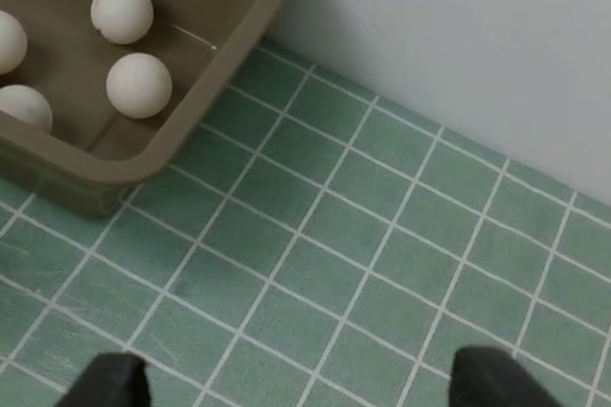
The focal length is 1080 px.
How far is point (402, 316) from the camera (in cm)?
62.8
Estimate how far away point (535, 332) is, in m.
0.639
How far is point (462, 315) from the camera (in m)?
0.636
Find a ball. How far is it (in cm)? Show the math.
Position in the image: (140, 86)
Edges: (106, 86), (172, 86)
Apparent size = 172 − 106 = 66 px
Physical size ≈ 3.9 cm
Depth = focal length × physical size / apparent size = 1080 × 3.9 / 66 = 63.8 cm
